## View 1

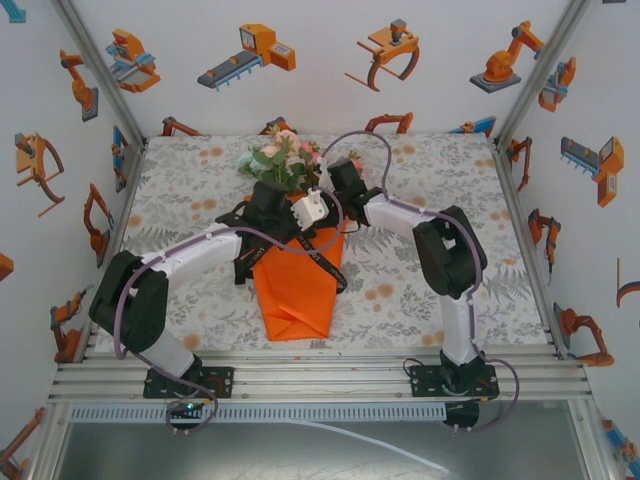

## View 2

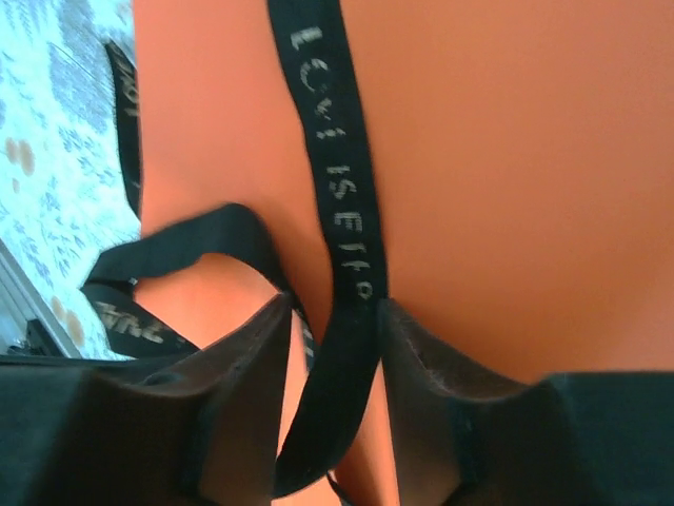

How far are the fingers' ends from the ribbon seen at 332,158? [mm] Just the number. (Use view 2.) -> 52
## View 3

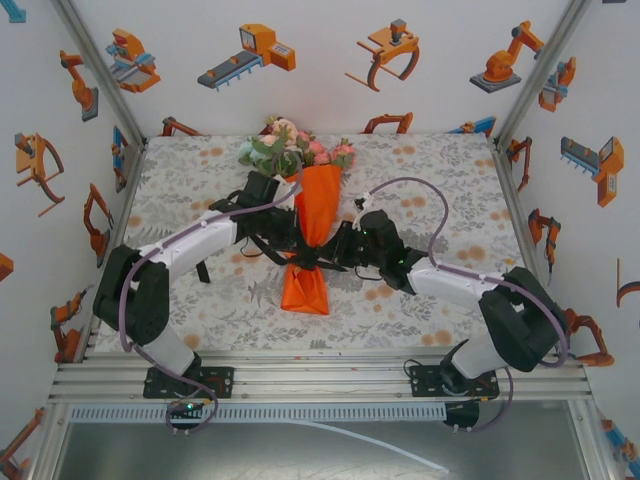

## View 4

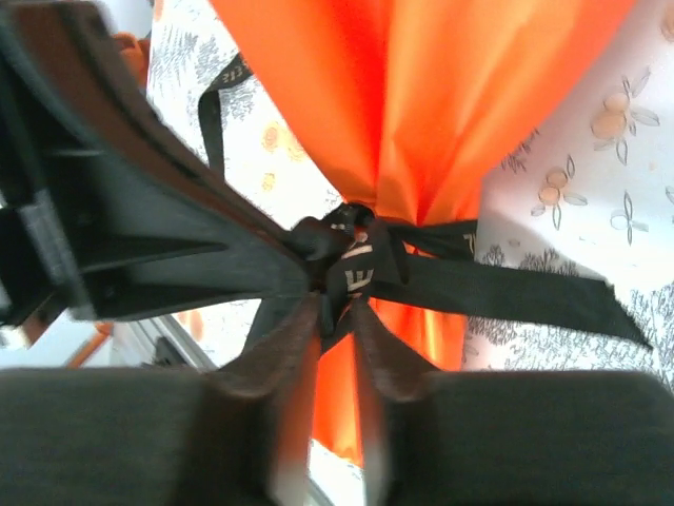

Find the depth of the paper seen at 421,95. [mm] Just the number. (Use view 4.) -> 165
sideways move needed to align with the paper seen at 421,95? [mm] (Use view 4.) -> right by 34
